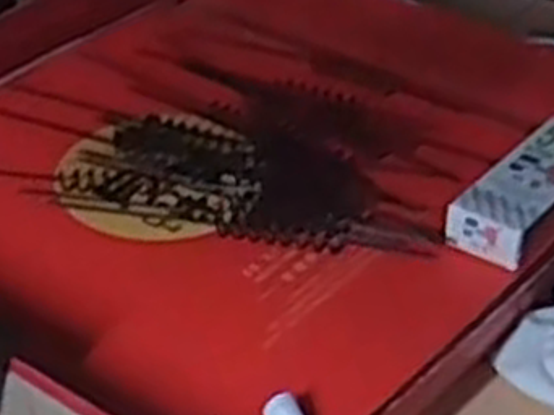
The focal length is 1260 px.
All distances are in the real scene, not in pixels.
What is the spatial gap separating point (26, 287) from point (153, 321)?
6.5 cm

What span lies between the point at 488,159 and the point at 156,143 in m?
0.175

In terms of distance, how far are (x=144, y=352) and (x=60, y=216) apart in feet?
0.374

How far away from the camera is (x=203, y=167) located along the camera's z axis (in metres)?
0.662

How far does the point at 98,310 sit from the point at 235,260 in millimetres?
73

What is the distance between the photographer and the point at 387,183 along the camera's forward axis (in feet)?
2.144

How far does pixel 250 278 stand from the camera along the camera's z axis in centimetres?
59.6

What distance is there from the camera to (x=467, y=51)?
0.723 metres

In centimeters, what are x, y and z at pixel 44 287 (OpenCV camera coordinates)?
(-10.8, 3.7, 58.5)

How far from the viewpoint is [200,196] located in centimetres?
64.2

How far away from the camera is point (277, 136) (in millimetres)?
690

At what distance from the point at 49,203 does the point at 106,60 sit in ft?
0.414

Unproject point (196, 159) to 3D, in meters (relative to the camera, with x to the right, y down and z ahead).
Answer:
(-0.042, -0.025, 0.668)

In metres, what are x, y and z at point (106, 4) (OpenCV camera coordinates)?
(-0.104, -0.123, 0.779)

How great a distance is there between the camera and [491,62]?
715mm

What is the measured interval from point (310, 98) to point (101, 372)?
0.240 meters

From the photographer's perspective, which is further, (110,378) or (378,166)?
(378,166)

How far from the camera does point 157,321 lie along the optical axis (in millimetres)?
569

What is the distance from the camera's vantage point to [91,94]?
2.354 feet
